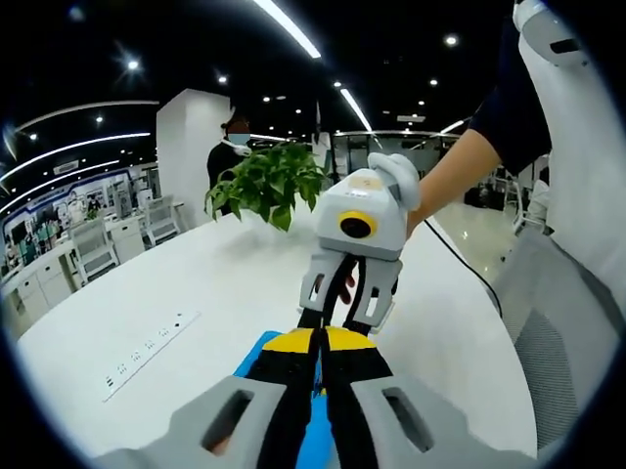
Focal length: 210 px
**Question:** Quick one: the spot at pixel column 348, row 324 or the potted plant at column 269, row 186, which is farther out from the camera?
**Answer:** potted plant at column 269, row 186

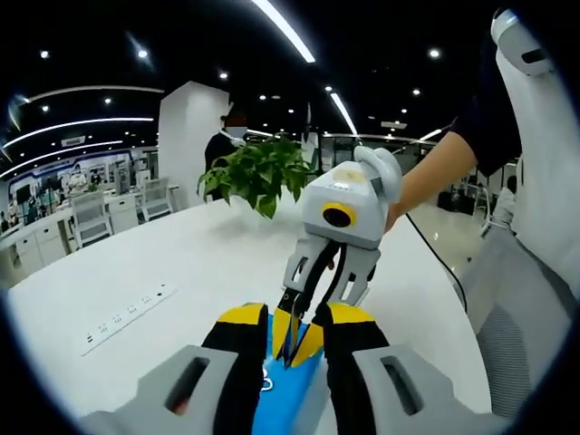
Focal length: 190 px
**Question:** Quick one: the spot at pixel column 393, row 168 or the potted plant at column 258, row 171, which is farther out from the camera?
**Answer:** potted plant at column 258, row 171

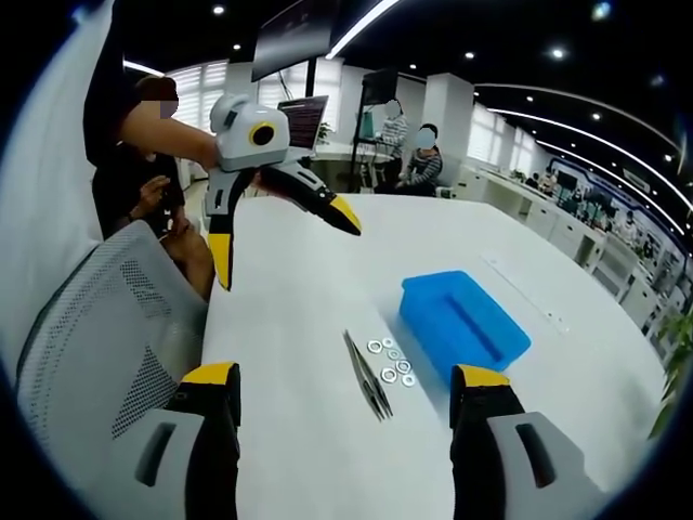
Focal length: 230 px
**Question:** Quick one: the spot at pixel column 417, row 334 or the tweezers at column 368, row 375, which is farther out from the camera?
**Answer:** spot at pixel column 417, row 334

